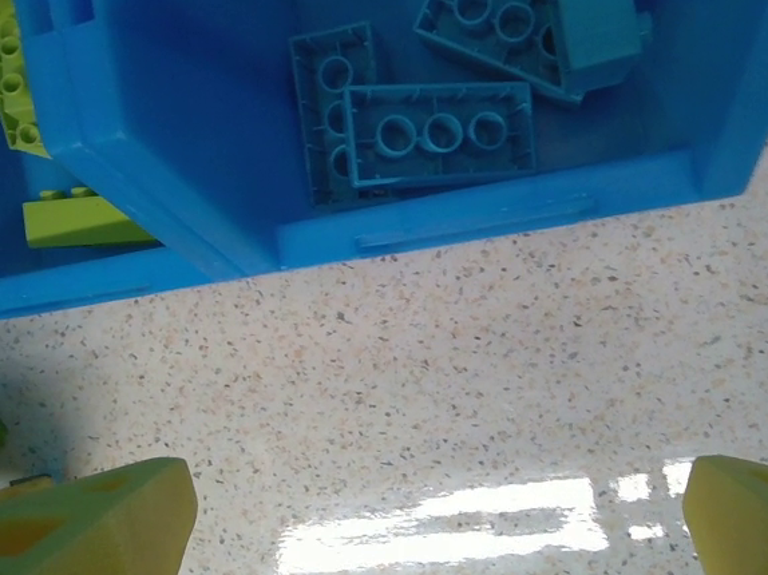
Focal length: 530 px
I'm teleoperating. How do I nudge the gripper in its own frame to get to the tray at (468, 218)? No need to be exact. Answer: right by 0.01 meters, up by 0.02 meters, forward by 0.08 meters
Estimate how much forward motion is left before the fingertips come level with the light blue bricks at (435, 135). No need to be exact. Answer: 0.12 meters
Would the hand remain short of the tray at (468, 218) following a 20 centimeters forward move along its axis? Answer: no
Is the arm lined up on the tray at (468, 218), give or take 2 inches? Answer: yes
